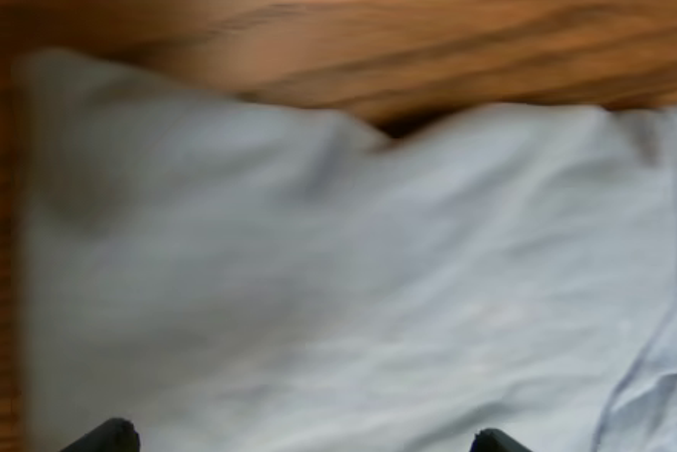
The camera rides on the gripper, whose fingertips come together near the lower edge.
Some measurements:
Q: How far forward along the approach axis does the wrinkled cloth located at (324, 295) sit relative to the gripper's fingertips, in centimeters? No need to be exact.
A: 6
